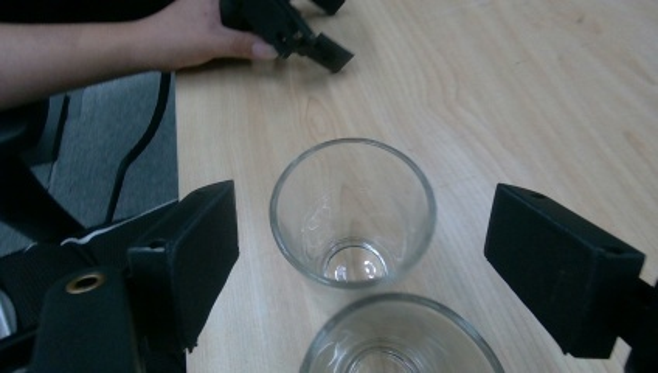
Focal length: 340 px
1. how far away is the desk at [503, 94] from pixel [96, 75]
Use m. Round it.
0.37 m
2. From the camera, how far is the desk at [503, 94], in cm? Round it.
29 cm
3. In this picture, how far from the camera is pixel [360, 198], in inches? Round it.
7 in
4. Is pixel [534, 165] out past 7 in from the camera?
yes
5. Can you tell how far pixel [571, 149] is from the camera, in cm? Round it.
26 cm
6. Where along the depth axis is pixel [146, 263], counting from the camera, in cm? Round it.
6 cm
